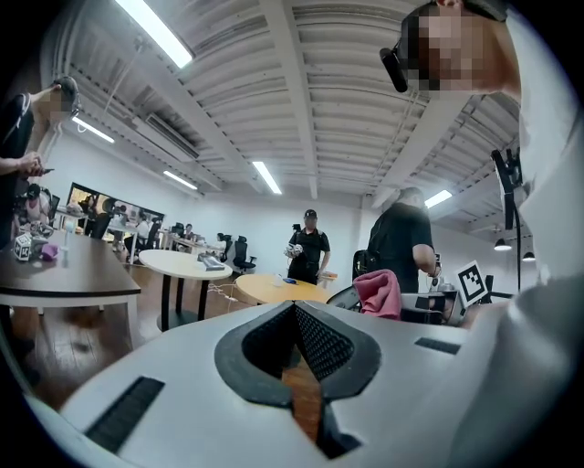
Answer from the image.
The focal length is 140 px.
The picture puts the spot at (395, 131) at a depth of 4.7 feet.
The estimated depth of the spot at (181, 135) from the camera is 7.2 feet.
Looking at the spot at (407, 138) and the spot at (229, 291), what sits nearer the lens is the spot at (407, 138).
